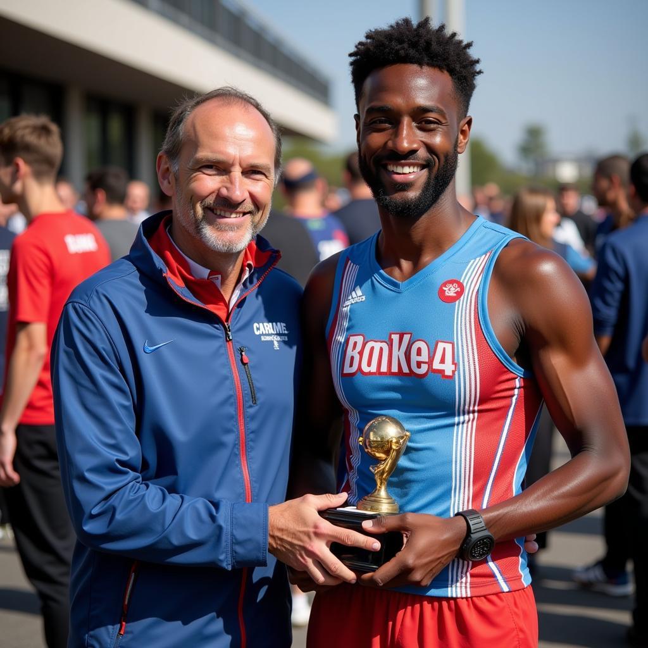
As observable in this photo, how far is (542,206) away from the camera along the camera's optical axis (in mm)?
5594

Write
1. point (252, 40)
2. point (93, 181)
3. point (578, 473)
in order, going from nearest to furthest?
point (578, 473)
point (93, 181)
point (252, 40)

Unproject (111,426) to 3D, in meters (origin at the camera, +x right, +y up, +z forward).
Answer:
(-0.54, -0.26, 2.19)

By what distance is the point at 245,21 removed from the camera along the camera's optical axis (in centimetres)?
2300

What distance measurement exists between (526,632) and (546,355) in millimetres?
747

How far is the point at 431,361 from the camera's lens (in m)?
2.23

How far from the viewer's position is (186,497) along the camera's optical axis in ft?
7.18

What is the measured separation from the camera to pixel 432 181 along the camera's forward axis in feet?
7.77

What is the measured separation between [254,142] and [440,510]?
1.16 m

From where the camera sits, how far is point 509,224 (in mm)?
5766

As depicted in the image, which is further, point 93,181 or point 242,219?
point 93,181

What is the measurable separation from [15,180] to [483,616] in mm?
3362

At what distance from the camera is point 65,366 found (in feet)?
7.27

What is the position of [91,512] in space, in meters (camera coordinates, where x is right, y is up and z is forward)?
(-0.58, -0.47, 2.14)

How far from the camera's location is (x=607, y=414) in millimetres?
2180

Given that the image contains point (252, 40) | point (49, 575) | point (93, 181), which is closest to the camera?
point (49, 575)

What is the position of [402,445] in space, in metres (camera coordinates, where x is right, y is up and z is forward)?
(0.20, -0.31, 2.20)

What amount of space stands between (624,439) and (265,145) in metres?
1.29

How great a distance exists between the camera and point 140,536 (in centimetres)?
212

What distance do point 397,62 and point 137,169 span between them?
19.9 meters

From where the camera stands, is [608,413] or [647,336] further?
[647,336]

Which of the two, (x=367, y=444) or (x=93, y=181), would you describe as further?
(x=93, y=181)

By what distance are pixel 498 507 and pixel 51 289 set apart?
9.45 ft
